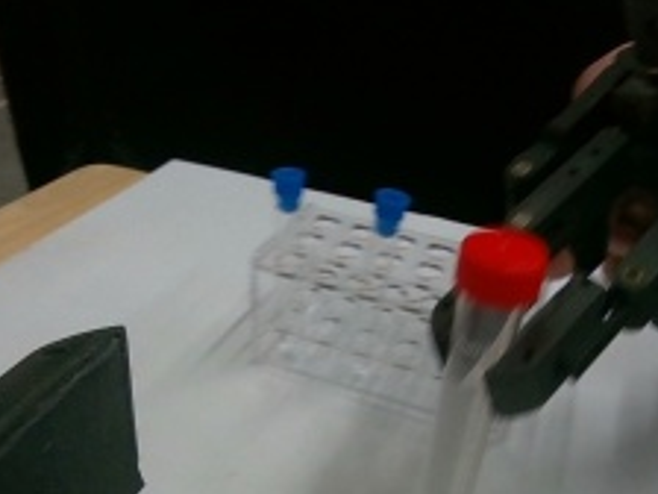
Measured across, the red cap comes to 20 millimeters.
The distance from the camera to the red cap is 149 millimeters.
